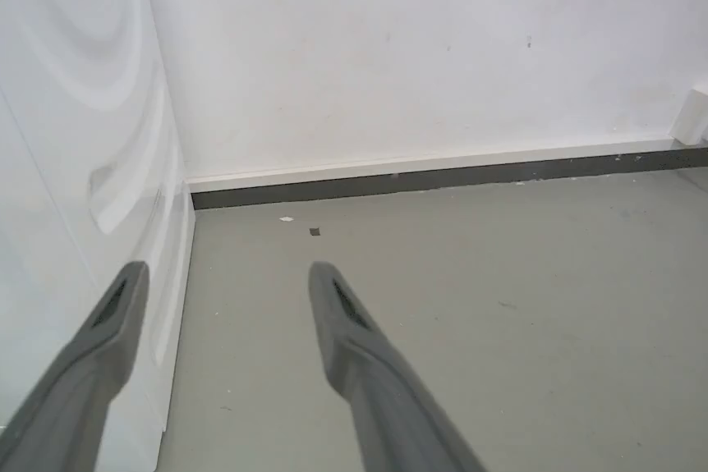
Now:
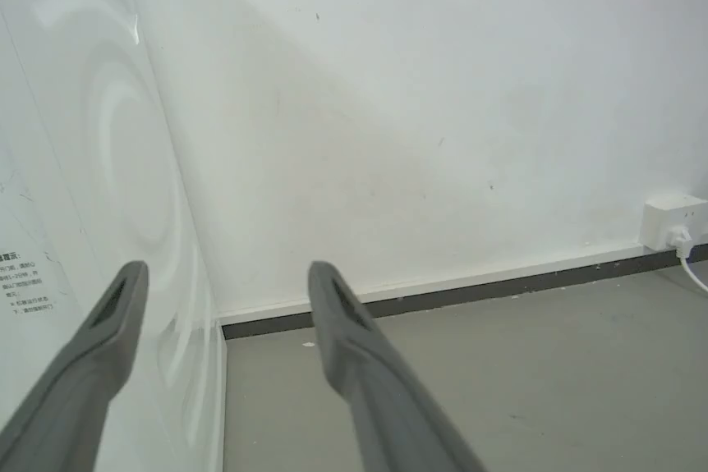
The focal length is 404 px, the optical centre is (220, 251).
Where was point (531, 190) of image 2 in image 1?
[572, 53]
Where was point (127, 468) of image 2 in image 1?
[33, 325]
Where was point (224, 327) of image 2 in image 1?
[194, 195]
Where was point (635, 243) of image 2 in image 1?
[665, 135]
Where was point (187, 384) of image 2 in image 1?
[136, 241]
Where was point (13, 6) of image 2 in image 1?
out of view
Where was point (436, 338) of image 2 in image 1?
[428, 222]
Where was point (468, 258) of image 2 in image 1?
[480, 134]
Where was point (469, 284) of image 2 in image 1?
[474, 165]
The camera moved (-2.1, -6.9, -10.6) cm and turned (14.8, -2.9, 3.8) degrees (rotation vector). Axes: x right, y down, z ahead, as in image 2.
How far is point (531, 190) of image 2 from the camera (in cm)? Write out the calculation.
Match in image 1: (572, 53)
Lens distortion: too large to triangulate
Depth ≈ 74.2 cm
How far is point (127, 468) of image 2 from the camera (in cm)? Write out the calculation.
Match in image 1: (33, 325)
Lens distortion: small
Without the rotation = (33, 325) rotated by (-14.8, 2.9, -3.8) degrees = (51, 451)
Parallax in x = 51 - 127 = -76 px
Pixels from centre = 51 - 220 = -169 px
Depth = (focal length × move right - pixels from centre × move ahead) / parallax = (404 × (-2.1) - (-169) × (-10.6)) / (-76) = (-848.4 - 1791.4) / (-76) = -2639.8 / (-76) = 34.7 cm
